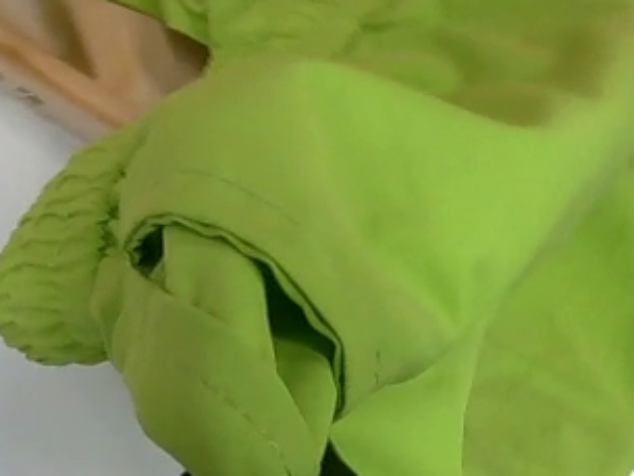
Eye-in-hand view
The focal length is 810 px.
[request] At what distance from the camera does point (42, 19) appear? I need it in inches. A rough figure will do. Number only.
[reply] 14
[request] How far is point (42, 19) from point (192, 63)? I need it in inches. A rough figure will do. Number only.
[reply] 3
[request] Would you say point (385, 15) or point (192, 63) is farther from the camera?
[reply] point (192, 63)
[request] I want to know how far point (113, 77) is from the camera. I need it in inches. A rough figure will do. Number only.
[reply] 16
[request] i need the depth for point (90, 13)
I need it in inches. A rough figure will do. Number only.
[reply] 17
